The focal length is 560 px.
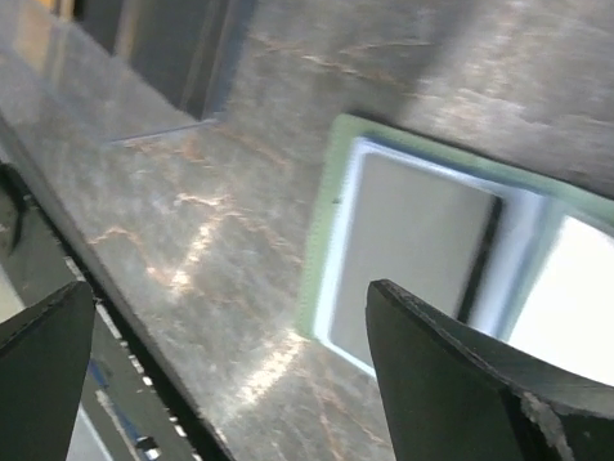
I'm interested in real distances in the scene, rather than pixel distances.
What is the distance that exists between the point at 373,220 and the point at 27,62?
1.028 ft

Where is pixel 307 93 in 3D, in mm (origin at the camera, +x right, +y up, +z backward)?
(-1, 57, -233)

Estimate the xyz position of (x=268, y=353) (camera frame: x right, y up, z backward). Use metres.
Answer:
(-0.021, -0.063, -0.287)

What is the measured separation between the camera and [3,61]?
413 mm

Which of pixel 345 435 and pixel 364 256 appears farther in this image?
pixel 345 435

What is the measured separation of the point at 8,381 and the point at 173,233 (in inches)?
9.16

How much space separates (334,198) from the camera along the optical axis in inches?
9.15

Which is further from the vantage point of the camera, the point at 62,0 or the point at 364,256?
the point at 62,0

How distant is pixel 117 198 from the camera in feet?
1.14

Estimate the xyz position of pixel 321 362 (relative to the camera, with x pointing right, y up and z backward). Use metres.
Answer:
(0.006, -0.062, -0.264)

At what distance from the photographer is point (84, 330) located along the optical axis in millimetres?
133

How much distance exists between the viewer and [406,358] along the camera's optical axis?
12.1 centimetres

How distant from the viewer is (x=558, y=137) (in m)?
0.18

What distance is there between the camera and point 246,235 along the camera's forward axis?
27.7 centimetres

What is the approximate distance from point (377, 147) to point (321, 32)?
5.4 centimetres

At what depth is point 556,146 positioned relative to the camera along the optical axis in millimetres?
179

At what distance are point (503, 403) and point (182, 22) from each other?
0.24 m

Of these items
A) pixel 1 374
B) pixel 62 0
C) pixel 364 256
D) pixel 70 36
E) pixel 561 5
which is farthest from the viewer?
pixel 70 36

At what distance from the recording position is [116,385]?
1.337ft

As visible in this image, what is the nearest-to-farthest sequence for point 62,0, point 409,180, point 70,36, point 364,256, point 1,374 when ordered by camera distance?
point 1,374
point 409,180
point 364,256
point 62,0
point 70,36

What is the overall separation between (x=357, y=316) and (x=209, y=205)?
105 millimetres

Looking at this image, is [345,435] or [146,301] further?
[146,301]
